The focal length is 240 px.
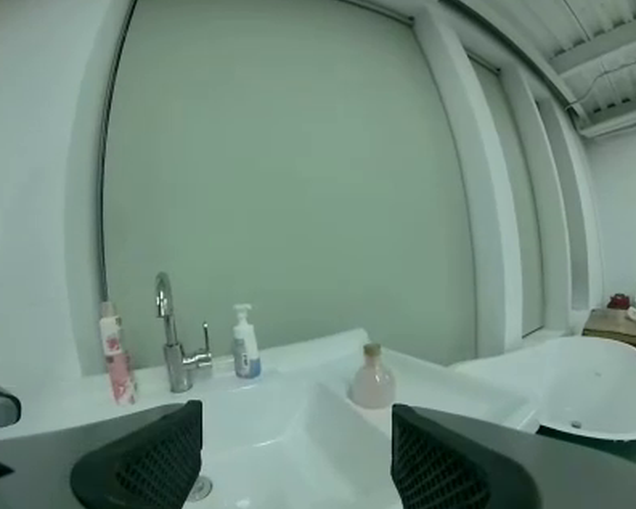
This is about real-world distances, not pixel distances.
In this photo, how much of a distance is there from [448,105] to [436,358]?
4.364 ft

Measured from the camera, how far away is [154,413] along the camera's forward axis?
0.198ft

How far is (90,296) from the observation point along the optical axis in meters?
0.494

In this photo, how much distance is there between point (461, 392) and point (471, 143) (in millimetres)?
1246

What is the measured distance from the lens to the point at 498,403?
0.297m

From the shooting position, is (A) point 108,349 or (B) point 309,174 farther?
(B) point 309,174

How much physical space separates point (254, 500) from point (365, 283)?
72.9 cm

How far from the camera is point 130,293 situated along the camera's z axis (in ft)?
1.892

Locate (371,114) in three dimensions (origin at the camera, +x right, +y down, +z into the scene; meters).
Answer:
(0.240, -0.608, 1.000)

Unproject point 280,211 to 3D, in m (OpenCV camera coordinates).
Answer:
(-0.121, -0.143, 0.786)

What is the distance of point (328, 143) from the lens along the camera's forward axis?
89.1 cm

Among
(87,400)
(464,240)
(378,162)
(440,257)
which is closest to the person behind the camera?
(87,400)

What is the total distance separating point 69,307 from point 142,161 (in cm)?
48.2

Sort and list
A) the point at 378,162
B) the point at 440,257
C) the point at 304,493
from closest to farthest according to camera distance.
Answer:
the point at 304,493, the point at 378,162, the point at 440,257

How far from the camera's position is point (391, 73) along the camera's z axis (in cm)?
110.1

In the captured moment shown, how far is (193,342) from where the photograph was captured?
0.630m

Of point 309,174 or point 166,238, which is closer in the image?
point 166,238

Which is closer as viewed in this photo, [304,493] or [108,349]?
[304,493]

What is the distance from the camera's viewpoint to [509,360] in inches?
34.70

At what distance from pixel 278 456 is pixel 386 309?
0.651 metres

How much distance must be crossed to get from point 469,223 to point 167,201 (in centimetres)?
133.9

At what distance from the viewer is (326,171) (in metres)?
0.873

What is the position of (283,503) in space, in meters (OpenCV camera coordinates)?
(-0.045, 0.409, 0.277)
